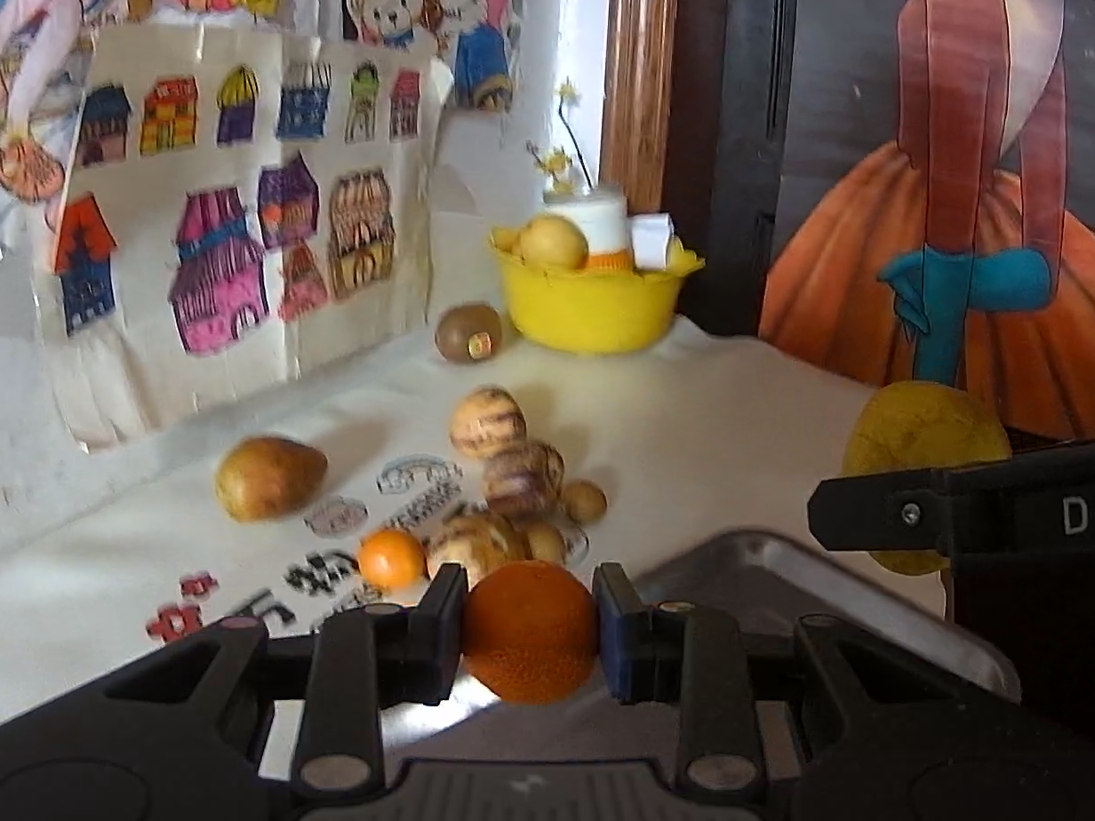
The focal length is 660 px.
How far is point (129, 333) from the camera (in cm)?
36.1
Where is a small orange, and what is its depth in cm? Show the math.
Pixel: (391, 557)
Edges: (359, 569), (424, 549)
Size in pixels = √((424 - 359)² + (569 - 549)²) = 68 px
Physical size ≈ 3.6 cm
Distance = focal length × physical size / size in pixels = 660 × 3.6 / 68 = 34.9 cm
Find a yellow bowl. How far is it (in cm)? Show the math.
Pixel: (584, 313)
Edges: (503, 287), (676, 307)
Size in pixels = √((676 - 503)² + (307 - 287)²) = 174 px
Physical size ≈ 16.9 cm
Distance = focal length × physical size / size in pixels = 660 × 16.9 / 174 = 64.1 cm
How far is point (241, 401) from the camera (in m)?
0.46
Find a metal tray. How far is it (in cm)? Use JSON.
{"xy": [762, 577], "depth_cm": 36.1}
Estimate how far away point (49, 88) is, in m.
0.26
